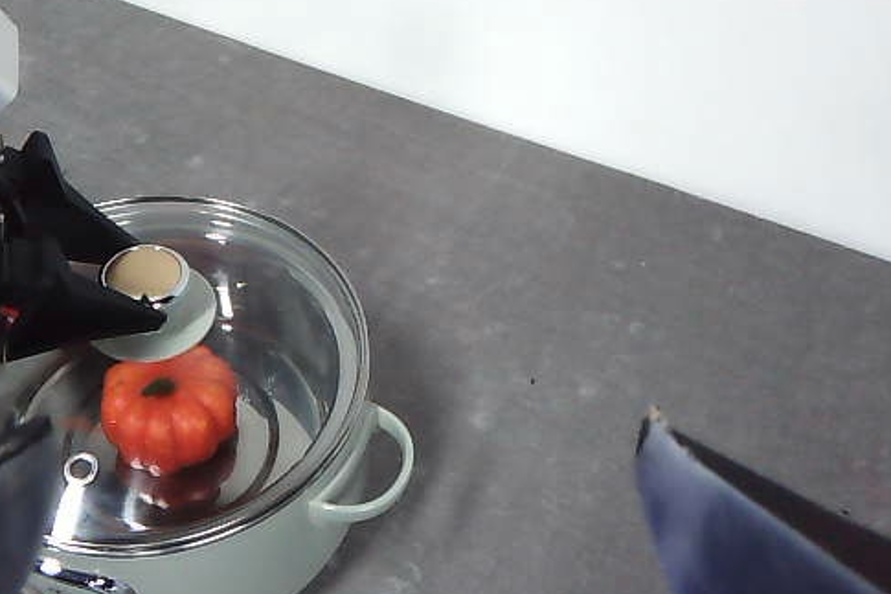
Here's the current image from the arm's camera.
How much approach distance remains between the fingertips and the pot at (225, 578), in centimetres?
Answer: Projected onto the approach axis, the distance from the fingertips to the pot at (225, 578) comes to 21.9 cm.
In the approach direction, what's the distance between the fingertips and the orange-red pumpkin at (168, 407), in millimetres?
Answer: The along-axis distance from the fingertips to the orange-red pumpkin at (168, 407) works out to 297 mm.
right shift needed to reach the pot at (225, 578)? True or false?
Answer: False
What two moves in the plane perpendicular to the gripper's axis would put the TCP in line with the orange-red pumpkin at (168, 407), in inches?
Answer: In the end effector's frame, pointing the fingers straight at the orange-red pumpkin at (168, 407) calls for a shift of 4.1 in to the left and 6.5 in down.
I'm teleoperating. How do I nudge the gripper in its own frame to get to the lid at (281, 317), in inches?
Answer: Using the gripper's own axes, the move from the fingertips to the lid at (281, 317) is 1.7 in to the left, 5.8 in down and 15.0 in forward.
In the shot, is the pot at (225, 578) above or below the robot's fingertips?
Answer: In the shot, the pot at (225, 578) is below the robot's fingertips.
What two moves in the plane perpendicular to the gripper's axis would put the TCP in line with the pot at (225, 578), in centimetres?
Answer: Aligning the claw with the pot at (225, 578) in gripper coordinates takes 6.2 cm to the left and 21.8 cm down.
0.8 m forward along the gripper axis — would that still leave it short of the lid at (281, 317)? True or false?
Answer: False
